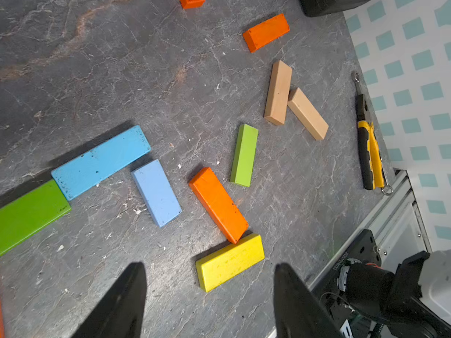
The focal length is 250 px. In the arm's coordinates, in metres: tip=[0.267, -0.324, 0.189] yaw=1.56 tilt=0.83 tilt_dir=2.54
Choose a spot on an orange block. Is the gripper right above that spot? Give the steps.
Orange block: pixel (208, 189)
Going straight down, the gripper lands at: (115, 224)
Error right in the image ≈ 0.099 m
Error up in the image ≈ 0.031 m
Image right, in the arm's axes = (cos(yaw), sin(yaw)) = (cos(1.56), sin(1.56)) = (0.011, 1.000)
Image up, in the arm's axes = (-sin(yaw), cos(yaw)) = (-1.000, 0.011)
Move = error right * image right + error up * image up = 0.099 * (0.011, 1.000) + 0.031 * (-1.000, 0.011) = (-0.030, 0.099) m
New position = tip + move = (0.267, -0.324) + (-0.030, 0.099) = (0.237, -0.225) m
Length of the move = sqrt((-0.030)^2 + 0.099^2) = 0.103 m
Lined up (within 0.02 m)? 0.103 >= 0.02, so no
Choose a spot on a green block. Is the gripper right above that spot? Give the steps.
Green block: pixel (7, 226)
Going straight down, the gripper lands at: (115, 224)
Error right in the image ≈ -0.082 m
Error up in the image ≈ 0.006 m
Image right, in the arm's axes = (cos(yaw), sin(yaw)) = (cos(1.56), sin(1.56)) = (0.011, 1.000)
Image up, in the arm's axes = (-sin(yaw), cos(yaw)) = (-1.000, 0.011)
Move = error right * image right + error up * image up = -0.082 * (0.011, 1.000) + 0.006 * (-1.000, 0.011) = (-0.007, -0.082) m
New position = tip + move = (0.267, -0.324) + (-0.007, -0.082) = (0.260, -0.406) m
Length of the move = sqrt((-0.007)^2 + (-0.082)^2) = 0.082 m
Lined up (within 0.02 m)? 0.082 >= 0.02, so no
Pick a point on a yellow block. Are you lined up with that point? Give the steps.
Yellow block: pixel (220, 266)
Going straight down, the gripper lands at: (115, 224)
Error right in the image ≈ 0.115 m
Error up in the image ≈ -0.049 m
Image right, in the arm's axes = (cos(yaw), sin(yaw)) = (cos(1.56), sin(1.56)) = (0.011, 1.000)
Image up, in the arm's axes = (-sin(yaw), cos(yaw)) = (-1.000, 0.011)
Move = error right * image right + error up * image up = 0.115 * (0.011, 1.000) + (-0.049) * (-1.000, 0.011) = (0.050, 0.114) m
New position = tip + move = (0.267, -0.324) + (0.050, 0.114) = (0.317, -0.210) m
Length of the move = sqrt(0.050^2 + 0.114^2) = 0.124 m
Lined up (within 0.02 m)? 0.124 >= 0.02, so no
